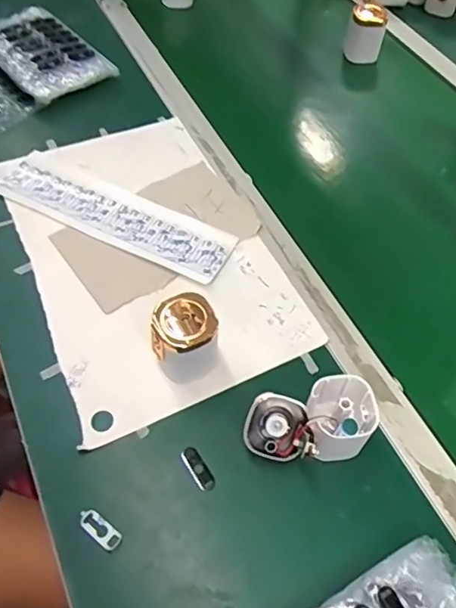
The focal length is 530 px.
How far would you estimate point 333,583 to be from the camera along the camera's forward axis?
1.432 feet

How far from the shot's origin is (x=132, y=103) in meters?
0.734

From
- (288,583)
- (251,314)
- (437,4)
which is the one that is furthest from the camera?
(437,4)

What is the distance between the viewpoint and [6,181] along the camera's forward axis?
26.68 inches

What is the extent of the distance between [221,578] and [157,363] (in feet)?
0.650

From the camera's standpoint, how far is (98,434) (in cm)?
49.3

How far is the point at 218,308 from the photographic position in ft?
1.859

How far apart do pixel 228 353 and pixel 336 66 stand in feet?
1.873

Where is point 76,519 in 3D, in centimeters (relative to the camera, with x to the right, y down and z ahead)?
(-12.4, 17.6, 45.3)

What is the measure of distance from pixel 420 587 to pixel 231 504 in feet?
0.523

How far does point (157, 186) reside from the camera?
670 millimetres

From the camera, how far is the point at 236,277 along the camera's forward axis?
59.5 centimetres

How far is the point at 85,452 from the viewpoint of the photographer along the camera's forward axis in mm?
486

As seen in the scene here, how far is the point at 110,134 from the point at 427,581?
62.1 centimetres

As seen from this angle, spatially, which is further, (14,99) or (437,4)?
(437,4)

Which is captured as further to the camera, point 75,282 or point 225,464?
point 75,282

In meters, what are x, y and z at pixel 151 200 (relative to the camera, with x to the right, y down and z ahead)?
(-0.096, -0.130, 0.665)

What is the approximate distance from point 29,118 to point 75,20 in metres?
0.276

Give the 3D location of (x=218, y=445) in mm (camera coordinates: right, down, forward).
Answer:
(-8, 129, 493)

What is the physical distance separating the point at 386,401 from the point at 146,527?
24.8 cm

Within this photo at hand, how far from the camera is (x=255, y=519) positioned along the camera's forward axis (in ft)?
1.510

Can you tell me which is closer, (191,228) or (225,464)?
(225,464)

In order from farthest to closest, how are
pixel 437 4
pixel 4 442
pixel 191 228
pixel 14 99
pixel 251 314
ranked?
pixel 4 442 > pixel 437 4 > pixel 14 99 > pixel 191 228 > pixel 251 314
